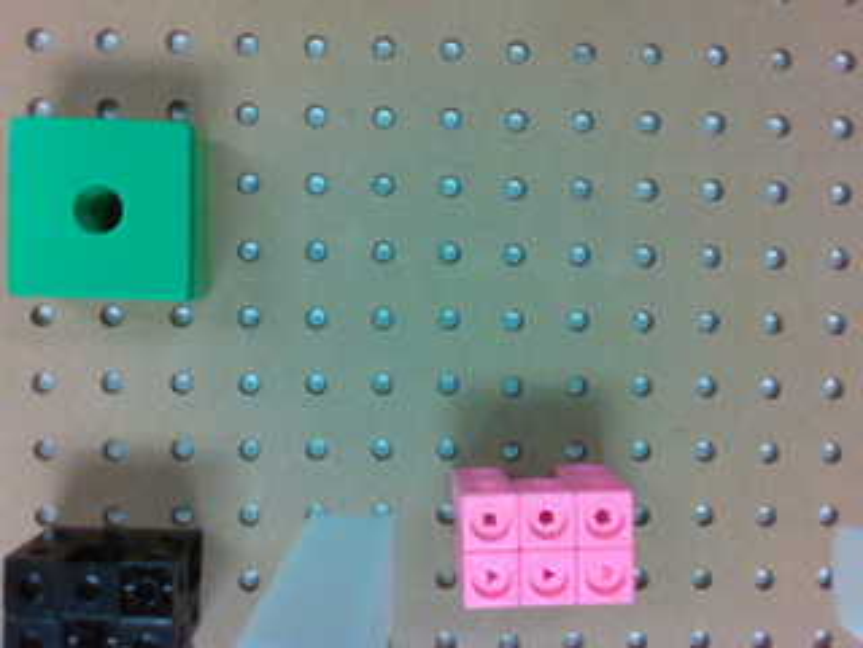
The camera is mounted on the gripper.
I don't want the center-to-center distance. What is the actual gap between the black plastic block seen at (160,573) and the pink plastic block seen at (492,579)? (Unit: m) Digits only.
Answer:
0.09
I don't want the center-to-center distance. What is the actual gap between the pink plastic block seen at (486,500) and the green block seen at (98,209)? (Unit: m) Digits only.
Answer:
0.11
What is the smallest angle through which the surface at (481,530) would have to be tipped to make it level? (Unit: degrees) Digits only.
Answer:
13
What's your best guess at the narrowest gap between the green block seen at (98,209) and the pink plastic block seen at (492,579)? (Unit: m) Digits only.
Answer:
0.12
